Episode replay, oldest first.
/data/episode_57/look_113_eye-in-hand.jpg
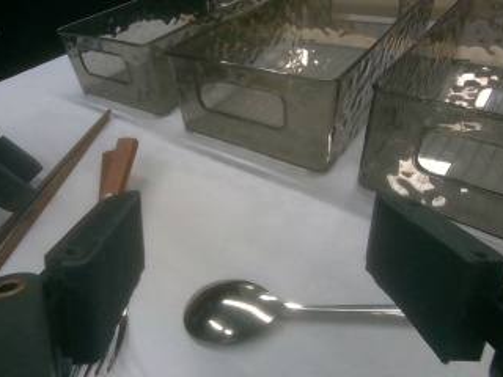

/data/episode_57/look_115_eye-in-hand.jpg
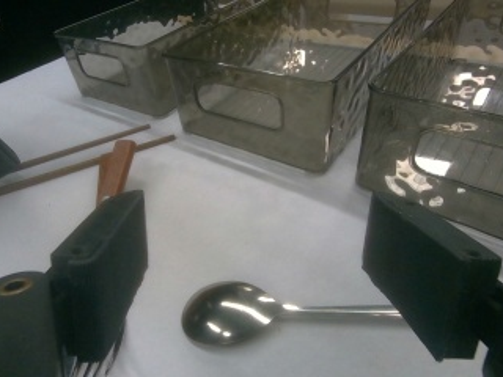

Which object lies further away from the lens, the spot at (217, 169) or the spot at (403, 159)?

The spot at (217, 169)

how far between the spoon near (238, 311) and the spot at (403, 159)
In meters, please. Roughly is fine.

0.14 m

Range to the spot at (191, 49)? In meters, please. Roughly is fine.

0.31 m

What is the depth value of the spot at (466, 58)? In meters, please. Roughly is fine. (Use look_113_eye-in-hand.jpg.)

0.39 m

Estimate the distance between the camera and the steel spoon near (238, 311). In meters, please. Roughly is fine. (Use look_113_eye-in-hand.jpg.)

0.19 m

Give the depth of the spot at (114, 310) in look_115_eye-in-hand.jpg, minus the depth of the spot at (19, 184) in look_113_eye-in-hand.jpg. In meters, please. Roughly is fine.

-0.16 m

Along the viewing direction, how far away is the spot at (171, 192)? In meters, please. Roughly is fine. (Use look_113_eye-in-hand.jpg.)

0.27 m

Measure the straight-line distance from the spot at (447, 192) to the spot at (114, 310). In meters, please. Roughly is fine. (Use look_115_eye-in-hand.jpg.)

0.20 m

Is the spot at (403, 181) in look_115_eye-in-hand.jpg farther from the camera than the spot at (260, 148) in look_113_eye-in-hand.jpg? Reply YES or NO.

NO

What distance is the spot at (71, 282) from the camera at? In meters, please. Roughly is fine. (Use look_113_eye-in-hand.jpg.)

0.06 m

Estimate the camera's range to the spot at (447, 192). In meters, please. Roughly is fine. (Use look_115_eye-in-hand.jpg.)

0.21 m

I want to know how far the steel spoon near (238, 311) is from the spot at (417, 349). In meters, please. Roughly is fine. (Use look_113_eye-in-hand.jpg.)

0.09 m

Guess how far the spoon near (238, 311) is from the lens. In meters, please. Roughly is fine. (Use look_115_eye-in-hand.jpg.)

0.19 m

